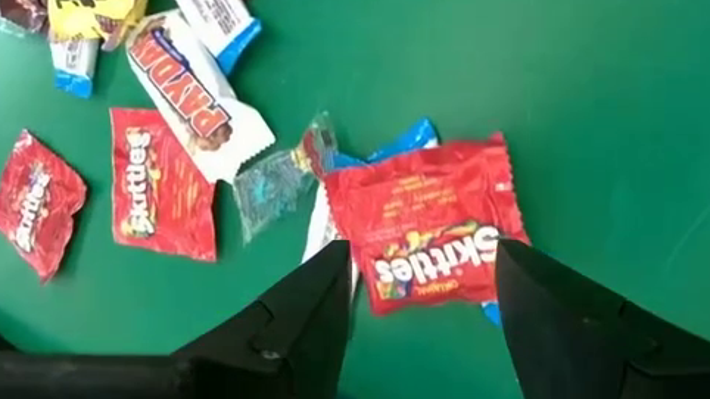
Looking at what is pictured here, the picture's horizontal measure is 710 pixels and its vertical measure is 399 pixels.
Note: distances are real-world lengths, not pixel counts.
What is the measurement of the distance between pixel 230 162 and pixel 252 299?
0.079 metres

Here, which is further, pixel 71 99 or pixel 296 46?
pixel 71 99

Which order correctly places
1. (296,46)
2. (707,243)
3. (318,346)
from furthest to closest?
1. (296,46)
2. (707,243)
3. (318,346)

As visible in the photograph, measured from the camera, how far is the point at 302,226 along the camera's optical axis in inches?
9.83

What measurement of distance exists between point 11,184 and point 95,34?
0.448ft

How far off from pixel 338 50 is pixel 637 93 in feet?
0.431

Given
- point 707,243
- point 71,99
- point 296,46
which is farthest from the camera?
point 71,99

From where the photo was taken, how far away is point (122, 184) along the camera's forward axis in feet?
0.924

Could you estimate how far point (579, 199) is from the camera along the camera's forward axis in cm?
19.8

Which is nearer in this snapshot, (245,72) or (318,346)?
(318,346)

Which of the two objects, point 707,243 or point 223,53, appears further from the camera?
point 223,53

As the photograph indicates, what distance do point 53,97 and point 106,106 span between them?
47mm

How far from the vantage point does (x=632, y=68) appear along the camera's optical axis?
7.20 inches

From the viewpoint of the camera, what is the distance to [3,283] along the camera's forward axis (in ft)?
1.161

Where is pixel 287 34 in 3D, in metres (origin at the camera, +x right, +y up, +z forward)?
(-0.034, 0.083, 0.238)

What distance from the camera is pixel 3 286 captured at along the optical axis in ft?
1.162

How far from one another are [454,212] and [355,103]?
0.237 ft

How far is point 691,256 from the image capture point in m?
0.185

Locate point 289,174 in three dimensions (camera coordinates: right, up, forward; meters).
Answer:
(-0.032, 0.012, 0.230)

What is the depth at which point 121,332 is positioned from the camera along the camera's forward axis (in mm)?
313

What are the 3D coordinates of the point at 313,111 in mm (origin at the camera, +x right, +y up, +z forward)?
(-21, 44, 238)

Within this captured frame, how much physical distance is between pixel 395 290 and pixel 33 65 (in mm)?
280

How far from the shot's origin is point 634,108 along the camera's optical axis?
0.607 feet
